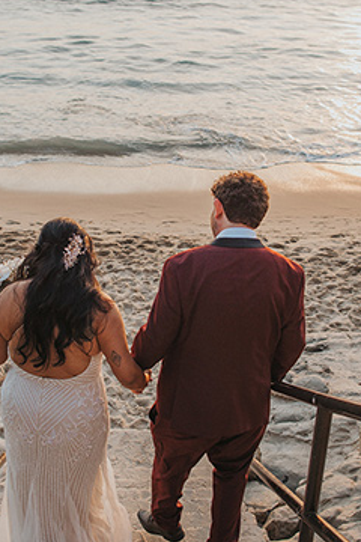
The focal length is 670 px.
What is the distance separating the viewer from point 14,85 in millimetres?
16224

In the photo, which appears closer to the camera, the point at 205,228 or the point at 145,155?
the point at 205,228

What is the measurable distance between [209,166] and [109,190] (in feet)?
6.95

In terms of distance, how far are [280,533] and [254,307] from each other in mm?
1755

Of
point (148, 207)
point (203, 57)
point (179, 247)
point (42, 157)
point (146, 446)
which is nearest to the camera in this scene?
point (146, 446)

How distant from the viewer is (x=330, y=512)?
3.72 metres

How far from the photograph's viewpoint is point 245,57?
20.1 meters

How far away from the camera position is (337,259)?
769cm

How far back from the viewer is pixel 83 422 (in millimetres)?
2821

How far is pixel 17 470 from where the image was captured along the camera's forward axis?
289cm

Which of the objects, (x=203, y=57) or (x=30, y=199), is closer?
(x=30, y=199)

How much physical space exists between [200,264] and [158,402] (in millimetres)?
700

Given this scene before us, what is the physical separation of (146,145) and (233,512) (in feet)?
33.5

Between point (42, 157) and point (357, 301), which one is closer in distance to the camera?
point (357, 301)

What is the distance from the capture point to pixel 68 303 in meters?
2.49

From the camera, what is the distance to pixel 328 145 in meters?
12.9

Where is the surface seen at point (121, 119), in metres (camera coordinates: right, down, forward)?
(-1.26, -3.20, 13.93)

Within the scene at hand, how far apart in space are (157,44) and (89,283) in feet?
66.8

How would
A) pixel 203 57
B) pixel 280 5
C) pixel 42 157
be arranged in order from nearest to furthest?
pixel 42 157
pixel 203 57
pixel 280 5

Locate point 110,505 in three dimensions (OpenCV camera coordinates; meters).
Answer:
(-0.32, 1.06, 3.07)

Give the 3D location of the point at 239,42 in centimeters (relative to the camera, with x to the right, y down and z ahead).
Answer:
(197, -763, 2218)

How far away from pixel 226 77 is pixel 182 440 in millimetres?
16067

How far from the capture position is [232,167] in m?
11.6
